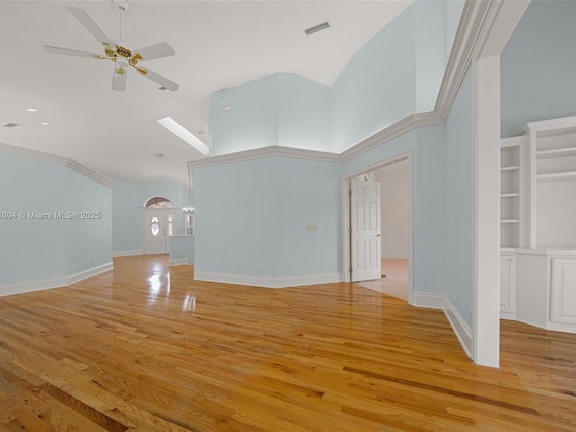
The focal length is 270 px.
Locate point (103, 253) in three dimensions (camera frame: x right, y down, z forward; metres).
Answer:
(-5.36, 1.08, 8.16)

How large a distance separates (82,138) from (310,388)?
32.6ft

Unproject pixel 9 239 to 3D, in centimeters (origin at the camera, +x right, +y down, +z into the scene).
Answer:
(-515, 44, 523)

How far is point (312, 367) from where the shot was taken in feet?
7.62

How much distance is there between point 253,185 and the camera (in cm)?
574

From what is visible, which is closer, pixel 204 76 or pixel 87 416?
pixel 87 416

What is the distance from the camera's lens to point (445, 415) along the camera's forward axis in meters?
1.70

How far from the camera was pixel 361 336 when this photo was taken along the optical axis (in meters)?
2.98

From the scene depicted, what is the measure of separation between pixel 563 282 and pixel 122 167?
13552 mm

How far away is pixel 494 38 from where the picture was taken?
2074mm

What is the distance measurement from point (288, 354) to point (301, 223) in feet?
11.0

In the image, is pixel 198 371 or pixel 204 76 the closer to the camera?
pixel 198 371

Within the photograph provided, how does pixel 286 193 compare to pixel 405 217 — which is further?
pixel 405 217

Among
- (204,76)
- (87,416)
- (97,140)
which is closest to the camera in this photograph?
(87,416)

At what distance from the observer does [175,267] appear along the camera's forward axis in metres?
8.94

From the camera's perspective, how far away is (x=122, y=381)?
2.17m

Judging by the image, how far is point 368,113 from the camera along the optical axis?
5.18 m

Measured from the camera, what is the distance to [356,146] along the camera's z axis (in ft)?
17.1

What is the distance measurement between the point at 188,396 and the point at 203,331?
1.29 metres

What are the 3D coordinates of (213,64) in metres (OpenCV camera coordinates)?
(-1.41, -2.88, 5.25)

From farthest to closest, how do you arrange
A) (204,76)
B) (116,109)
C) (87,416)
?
(116,109)
(204,76)
(87,416)

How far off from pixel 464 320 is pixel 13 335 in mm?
4967

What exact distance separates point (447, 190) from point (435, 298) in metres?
1.60
